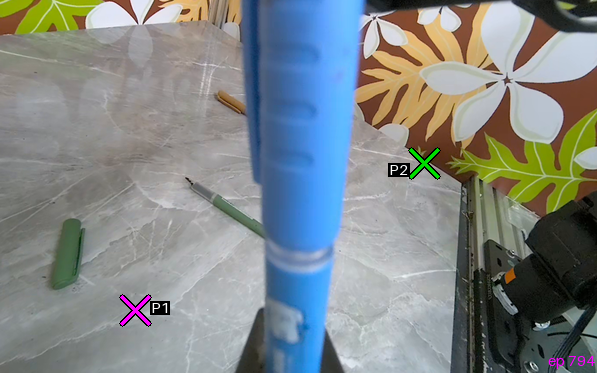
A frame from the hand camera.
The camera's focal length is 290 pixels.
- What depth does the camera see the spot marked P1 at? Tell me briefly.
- Approximately 24.0 cm.
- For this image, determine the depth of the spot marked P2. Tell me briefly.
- Close to 61.4 cm.
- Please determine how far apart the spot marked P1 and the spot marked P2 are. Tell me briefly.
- Straight line: 55.8 cm.
